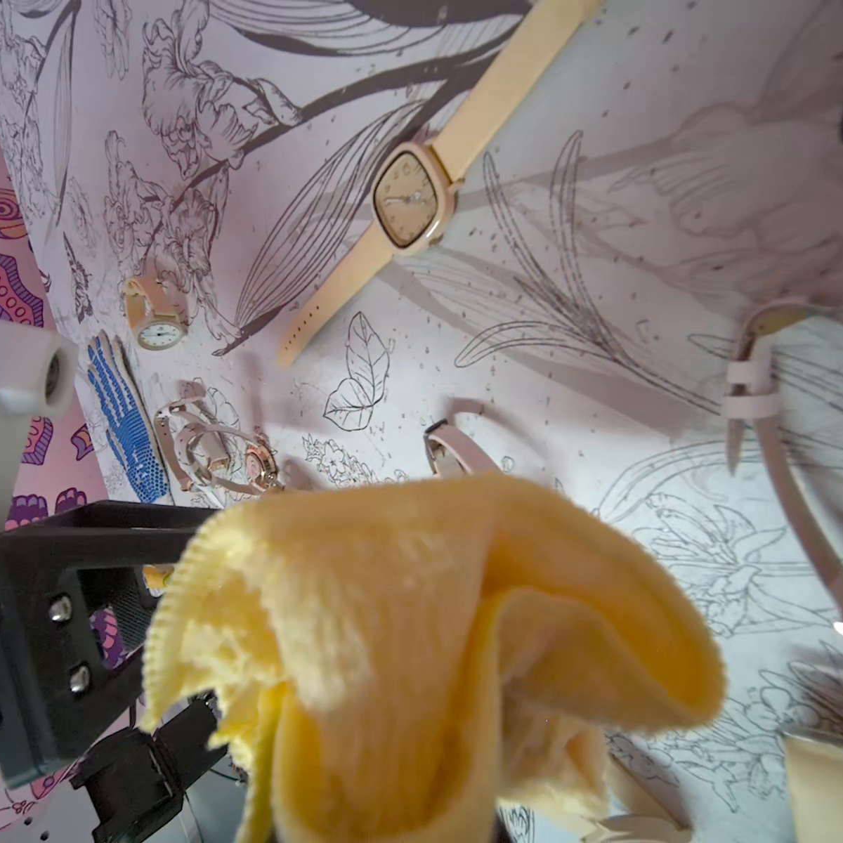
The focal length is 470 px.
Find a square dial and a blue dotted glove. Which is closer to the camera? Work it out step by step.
Square dial: pixel (405, 191), depth ≈ 18.1 cm
Blue dotted glove: pixel (128, 434), depth ≈ 49.3 cm
Compare the depths: 18.1 < 49.3
Closer: square dial
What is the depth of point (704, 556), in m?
0.15
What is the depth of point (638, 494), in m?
0.16
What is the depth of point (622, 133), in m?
0.13
